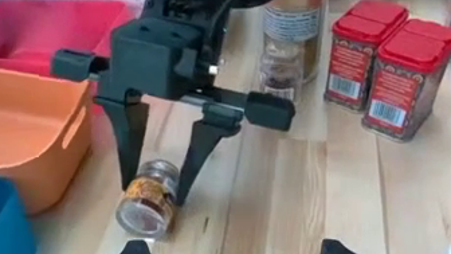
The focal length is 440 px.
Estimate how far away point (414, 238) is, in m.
0.326
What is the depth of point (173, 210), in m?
0.344
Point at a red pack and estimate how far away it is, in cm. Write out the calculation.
Pixel: (375, 16)
Opposite edges: (332, 101), (379, 1)
Size in pixels = sqrt((379 - 332)^2 + (101 - 1)^2) = 110 px
Actual size ≈ 10.0 cm
Distance = focal length * actual size / size in pixels = 440 * 10.0 / 110 = 40.0 cm
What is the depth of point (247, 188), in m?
0.375
